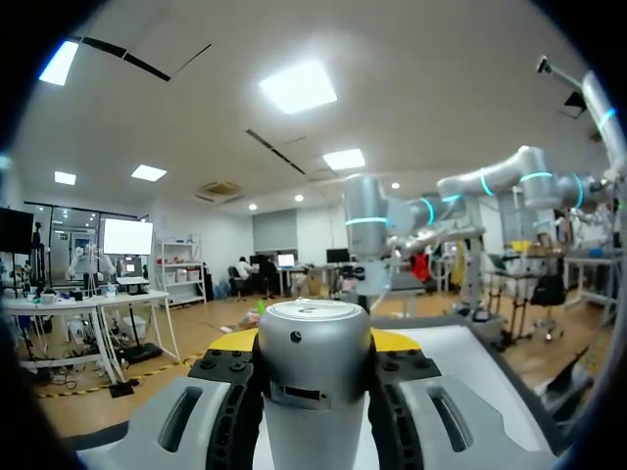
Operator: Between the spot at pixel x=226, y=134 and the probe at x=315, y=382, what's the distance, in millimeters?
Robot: Around 2875mm, point to point.
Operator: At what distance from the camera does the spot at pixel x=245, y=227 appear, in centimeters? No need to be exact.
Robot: Estimated at 601cm.
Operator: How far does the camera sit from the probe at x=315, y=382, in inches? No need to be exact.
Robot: Around 3in.
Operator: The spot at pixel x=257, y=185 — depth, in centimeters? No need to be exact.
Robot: About 415cm.
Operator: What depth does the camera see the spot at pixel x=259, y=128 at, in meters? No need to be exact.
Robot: 2.26m.
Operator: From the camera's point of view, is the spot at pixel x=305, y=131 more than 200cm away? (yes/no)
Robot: Yes
